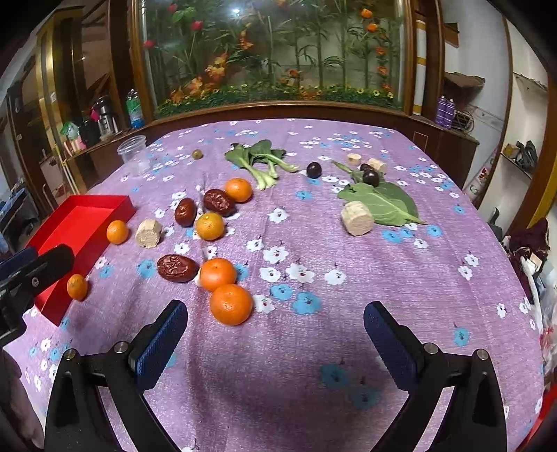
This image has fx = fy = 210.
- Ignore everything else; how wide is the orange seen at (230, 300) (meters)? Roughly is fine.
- Somewhere near 0.04 meters.
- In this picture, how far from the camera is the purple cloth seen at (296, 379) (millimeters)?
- Estimated at 134 millimeters.
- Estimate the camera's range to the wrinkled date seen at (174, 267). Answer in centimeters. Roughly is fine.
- Depth: 19 centimeters.
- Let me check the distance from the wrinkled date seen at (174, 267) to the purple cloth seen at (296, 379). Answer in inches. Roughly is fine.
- I get 6 inches.
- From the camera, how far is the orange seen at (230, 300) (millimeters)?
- It's roughly 160 millimeters from the lens.
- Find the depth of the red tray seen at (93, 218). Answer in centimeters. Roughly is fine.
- Somewhere near 30 centimeters.
